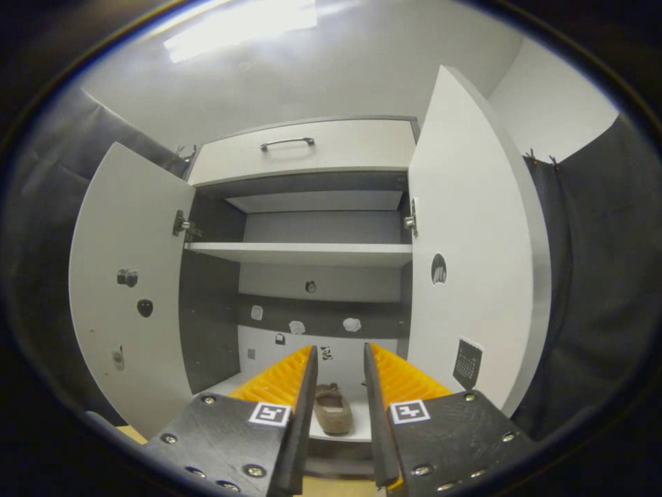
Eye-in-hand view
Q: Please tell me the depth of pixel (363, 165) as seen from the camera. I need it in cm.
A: about 36.7 cm
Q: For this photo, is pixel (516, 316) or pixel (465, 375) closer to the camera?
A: pixel (516, 316)
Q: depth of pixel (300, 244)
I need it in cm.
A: about 38.3 cm
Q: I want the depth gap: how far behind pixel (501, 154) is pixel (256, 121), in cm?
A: about 116.3 cm
